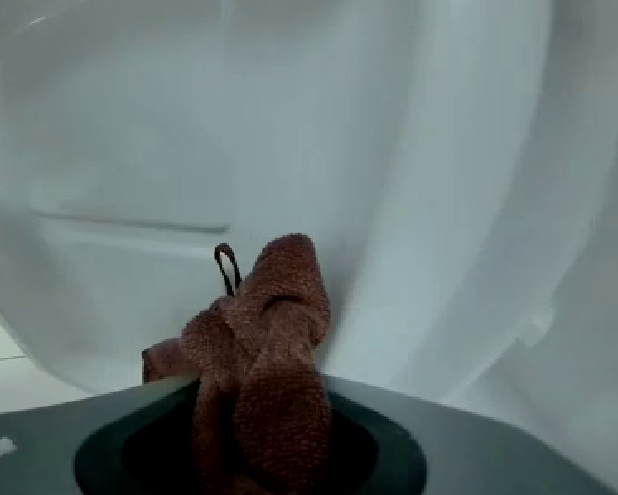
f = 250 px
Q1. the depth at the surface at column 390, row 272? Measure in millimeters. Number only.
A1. 118

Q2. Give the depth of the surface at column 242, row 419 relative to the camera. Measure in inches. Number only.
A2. 2.7

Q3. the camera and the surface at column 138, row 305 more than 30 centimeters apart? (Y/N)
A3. N

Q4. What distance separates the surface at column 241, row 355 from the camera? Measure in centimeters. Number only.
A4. 8.8

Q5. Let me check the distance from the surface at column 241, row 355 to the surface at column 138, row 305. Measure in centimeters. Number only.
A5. 8.9

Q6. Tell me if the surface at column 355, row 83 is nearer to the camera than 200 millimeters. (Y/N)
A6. Y

